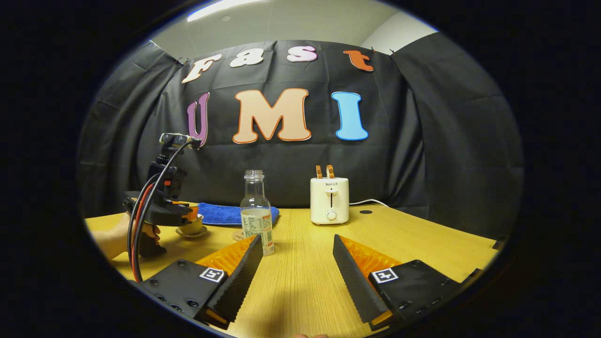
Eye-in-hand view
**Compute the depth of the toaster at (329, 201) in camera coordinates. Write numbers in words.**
Four hundred twenty-eight millimetres

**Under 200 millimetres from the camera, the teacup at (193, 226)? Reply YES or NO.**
NO

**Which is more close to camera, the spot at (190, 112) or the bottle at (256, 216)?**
The bottle at (256, 216)

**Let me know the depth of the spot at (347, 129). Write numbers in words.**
Six hundred twenty-eight millimetres

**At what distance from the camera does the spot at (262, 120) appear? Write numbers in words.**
Six hundred thirty-five millimetres

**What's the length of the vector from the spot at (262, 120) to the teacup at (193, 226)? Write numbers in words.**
Five hundred sixty-five millimetres

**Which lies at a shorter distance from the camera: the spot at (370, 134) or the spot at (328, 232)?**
The spot at (328, 232)

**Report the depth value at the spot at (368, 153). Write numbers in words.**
Six hundred twenty-one millimetres

